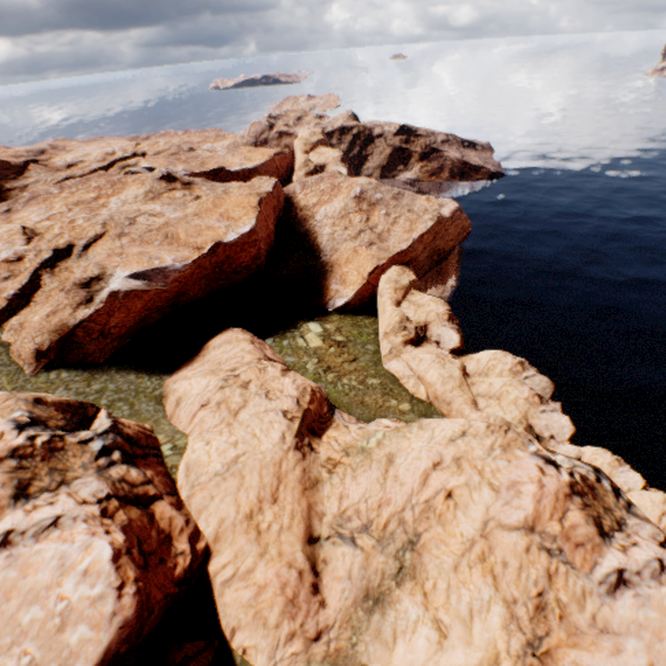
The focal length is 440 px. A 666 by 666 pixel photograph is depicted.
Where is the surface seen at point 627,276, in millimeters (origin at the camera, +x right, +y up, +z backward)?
(35335, 6894, -51489)

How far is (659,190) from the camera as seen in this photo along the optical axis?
234ft

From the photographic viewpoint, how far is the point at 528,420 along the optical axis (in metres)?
32.8

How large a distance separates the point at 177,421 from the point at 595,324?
4108cm

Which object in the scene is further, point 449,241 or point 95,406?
point 449,241

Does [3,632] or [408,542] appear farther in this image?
[408,542]

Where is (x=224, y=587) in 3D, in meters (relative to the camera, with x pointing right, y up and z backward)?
(-4.77, -11.16, -20.60)

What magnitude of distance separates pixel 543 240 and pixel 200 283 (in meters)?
47.1

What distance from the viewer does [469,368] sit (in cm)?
4012

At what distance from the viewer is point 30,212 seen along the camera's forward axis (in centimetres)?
5395

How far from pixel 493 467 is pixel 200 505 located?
1483 centimetres

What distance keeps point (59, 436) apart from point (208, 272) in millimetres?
24262

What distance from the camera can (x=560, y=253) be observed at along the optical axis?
5713cm

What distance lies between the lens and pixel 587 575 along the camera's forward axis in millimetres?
19555

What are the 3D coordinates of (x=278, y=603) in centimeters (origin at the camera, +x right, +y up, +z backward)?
(-235, -1164, -2019)

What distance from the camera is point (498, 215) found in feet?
224

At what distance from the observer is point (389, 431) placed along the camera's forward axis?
1058 inches

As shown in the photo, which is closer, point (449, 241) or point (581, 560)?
point (581, 560)

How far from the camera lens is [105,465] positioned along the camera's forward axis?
21.8 metres

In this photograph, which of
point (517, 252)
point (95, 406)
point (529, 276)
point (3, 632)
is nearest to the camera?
point (3, 632)

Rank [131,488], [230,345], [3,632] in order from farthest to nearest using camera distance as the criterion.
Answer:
1. [230,345]
2. [131,488]
3. [3,632]

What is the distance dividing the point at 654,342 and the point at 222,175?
205 feet

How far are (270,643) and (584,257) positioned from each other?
55658mm
